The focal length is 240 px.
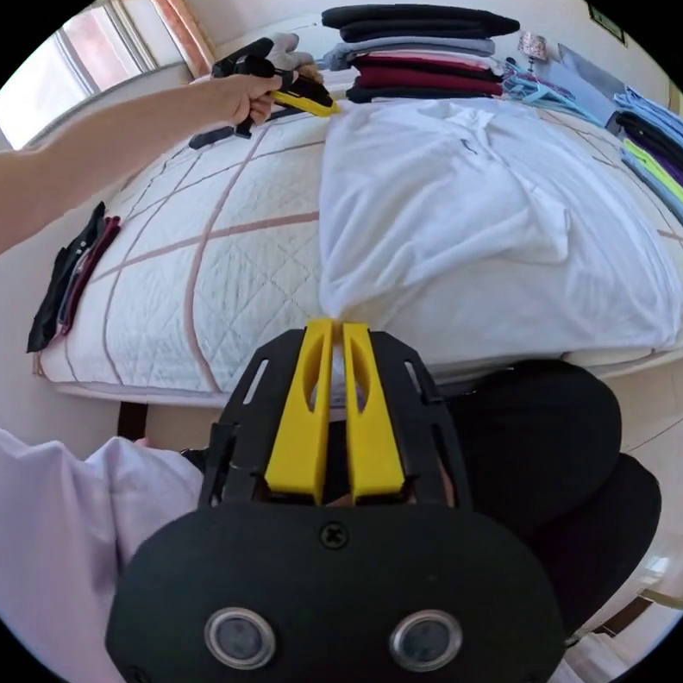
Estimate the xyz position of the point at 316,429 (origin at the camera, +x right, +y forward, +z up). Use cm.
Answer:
(-0.8, 7.2, -2.7)

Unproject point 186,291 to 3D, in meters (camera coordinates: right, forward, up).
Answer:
(-0.169, 0.232, 0.058)

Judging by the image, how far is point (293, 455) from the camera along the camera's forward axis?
2.52 inches

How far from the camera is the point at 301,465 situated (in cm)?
6.2

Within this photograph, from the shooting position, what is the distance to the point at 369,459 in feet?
0.209

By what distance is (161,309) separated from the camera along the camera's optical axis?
0.237m

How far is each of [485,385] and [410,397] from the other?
18.4 centimetres

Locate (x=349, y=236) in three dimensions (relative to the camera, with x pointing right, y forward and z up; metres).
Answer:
(0.006, 0.174, 0.079)

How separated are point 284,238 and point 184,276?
0.128m

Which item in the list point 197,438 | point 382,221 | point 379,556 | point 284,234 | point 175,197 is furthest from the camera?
point 197,438

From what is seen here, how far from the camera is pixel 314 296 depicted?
0.200 metres

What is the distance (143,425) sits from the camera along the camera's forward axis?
0.918 metres

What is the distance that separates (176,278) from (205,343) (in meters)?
0.092

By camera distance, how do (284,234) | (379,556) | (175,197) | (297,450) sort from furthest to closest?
(175,197)
(284,234)
(297,450)
(379,556)

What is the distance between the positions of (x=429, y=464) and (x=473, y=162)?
0.301m

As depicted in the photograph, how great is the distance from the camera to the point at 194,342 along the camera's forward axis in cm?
23.2

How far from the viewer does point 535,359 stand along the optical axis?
19.5 centimetres

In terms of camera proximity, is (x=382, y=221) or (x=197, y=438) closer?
(x=382, y=221)

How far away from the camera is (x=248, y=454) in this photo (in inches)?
2.49

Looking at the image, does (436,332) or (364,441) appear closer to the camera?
(364,441)

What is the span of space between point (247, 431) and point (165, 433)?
1213mm

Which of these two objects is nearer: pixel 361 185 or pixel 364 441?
pixel 364 441

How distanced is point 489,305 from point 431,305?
1.93 inches
